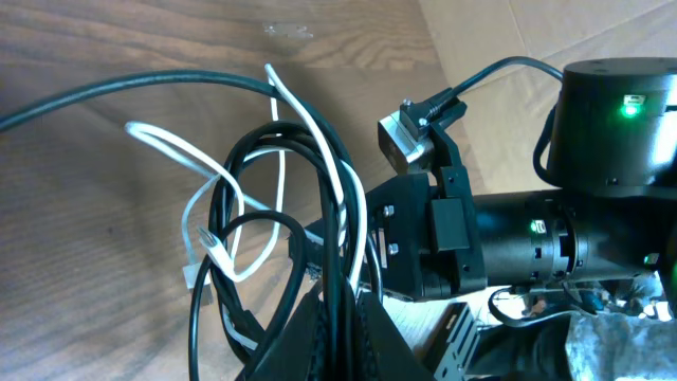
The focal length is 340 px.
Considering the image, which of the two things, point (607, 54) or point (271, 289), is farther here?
point (607, 54)

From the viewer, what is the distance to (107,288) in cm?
20.5

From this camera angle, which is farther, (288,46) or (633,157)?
(288,46)

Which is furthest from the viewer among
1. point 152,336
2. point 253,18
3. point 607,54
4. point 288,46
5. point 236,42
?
point 607,54

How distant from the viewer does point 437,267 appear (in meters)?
0.17

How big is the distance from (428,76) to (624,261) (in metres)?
0.61

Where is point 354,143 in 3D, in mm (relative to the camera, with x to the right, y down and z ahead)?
(18, -62, 448)

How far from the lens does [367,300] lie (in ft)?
0.29

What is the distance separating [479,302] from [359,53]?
1.575 ft

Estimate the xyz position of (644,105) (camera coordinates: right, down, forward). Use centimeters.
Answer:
(13.4, -3.8, 15.1)

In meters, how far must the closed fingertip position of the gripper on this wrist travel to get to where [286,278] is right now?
0.22

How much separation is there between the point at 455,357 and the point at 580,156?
0.36 metres

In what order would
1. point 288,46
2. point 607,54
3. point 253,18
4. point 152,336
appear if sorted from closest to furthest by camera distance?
point 152,336 < point 253,18 < point 288,46 < point 607,54

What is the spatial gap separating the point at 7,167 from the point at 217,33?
20.1 cm

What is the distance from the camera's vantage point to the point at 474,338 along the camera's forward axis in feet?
1.70

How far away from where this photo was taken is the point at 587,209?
0.606ft

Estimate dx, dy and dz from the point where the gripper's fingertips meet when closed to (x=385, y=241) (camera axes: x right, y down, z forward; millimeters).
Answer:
(25, -6, 90)

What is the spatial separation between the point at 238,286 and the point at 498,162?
2.312ft

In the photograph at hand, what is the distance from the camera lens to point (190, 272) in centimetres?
23.7

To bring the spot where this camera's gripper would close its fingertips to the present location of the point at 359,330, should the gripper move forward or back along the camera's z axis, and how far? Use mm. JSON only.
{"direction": "back", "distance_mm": 17}

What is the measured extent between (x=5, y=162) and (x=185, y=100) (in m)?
0.12

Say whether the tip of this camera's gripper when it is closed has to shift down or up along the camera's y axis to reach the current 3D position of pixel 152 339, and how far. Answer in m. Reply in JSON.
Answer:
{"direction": "down", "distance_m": 0.060}

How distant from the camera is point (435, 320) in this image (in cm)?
48.6

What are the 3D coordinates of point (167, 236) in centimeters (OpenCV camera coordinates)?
(-12.1, 3.2, 23.9)

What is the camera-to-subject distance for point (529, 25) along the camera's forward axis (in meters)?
0.69

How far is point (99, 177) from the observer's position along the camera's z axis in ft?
0.71

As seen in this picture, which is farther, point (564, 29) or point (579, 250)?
point (564, 29)
